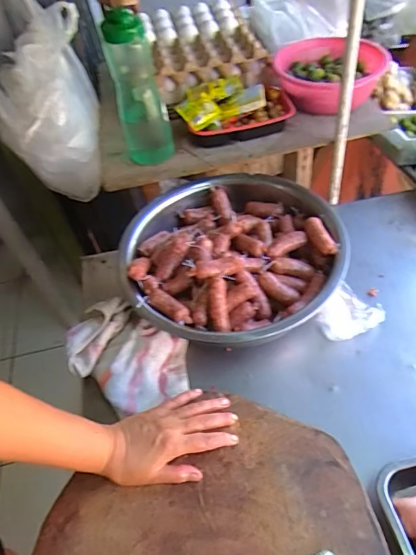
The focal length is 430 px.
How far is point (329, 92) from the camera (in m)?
0.905
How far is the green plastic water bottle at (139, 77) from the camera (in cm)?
78.0
